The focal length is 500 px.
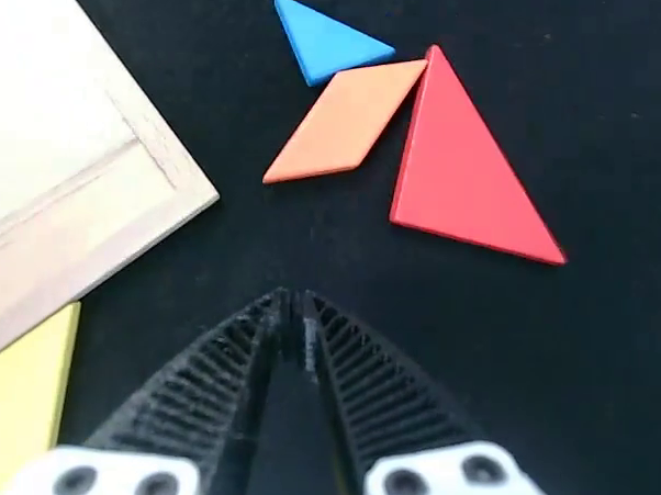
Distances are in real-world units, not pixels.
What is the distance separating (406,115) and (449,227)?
44 millimetres

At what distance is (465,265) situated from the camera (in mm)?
186

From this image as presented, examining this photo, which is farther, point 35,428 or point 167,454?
point 35,428

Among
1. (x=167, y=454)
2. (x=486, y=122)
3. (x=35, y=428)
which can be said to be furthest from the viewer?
(x=486, y=122)

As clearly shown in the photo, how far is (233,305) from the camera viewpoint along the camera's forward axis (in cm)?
17.4

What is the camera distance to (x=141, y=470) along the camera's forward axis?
76mm

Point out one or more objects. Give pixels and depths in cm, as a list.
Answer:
- orange parallelogram (344, 117): 17.7 cm

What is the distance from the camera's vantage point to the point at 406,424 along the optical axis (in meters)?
0.087

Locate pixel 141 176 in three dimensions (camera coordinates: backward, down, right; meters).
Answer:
(-0.169, -0.024, -0.065)

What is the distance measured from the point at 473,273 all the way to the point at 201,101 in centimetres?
11.7

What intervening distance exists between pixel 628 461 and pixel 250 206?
0.567 feet

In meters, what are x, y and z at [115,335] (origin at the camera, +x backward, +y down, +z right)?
(-0.169, 0.030, -0.072)

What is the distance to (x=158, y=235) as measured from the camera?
17.0 centimetres

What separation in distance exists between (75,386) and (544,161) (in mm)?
186

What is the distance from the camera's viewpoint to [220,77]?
6.88 inches

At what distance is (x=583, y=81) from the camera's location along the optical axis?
0.194 meters

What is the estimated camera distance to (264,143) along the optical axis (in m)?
0.176

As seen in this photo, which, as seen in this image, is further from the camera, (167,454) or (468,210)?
(468,210)
